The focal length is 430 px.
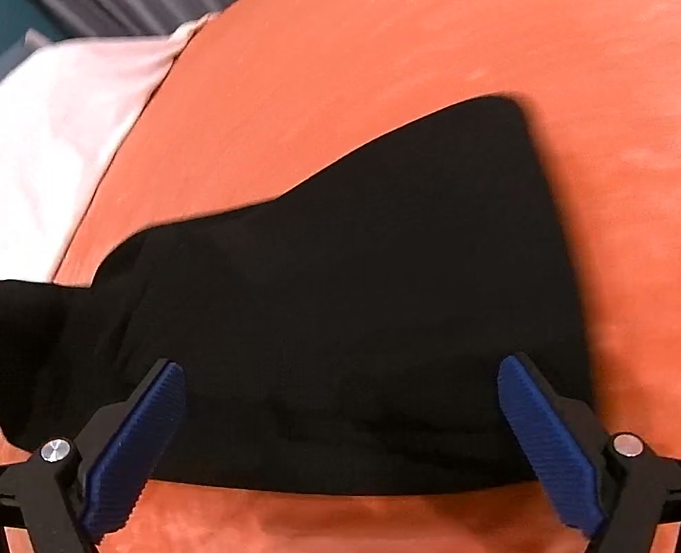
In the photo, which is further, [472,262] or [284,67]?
[284,67]

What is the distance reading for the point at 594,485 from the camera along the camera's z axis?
0.063 m

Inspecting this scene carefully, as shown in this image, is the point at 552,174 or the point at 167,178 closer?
the point at 552,174

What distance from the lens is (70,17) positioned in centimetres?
183.1

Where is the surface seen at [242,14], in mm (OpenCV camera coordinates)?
(-278, -733, 1029)

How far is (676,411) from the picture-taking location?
0.303 ft

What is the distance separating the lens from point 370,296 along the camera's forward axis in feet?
0.604

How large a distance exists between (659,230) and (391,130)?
0.178 m

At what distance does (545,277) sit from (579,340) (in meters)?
0.029

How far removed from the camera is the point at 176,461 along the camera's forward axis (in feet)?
0.630

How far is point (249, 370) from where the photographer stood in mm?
198

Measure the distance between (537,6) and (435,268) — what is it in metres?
0.240

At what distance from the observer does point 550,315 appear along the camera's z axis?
135 millimetres

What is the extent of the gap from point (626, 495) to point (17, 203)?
3.288 ft

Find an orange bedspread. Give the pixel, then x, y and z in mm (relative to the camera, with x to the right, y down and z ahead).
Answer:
(656,66), at (169, -107, 162)

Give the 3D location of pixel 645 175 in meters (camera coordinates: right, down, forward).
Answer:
(0.125, -0.038, 0.140)

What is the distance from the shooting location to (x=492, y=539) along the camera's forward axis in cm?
10.5

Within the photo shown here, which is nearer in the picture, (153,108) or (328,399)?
(328,399)
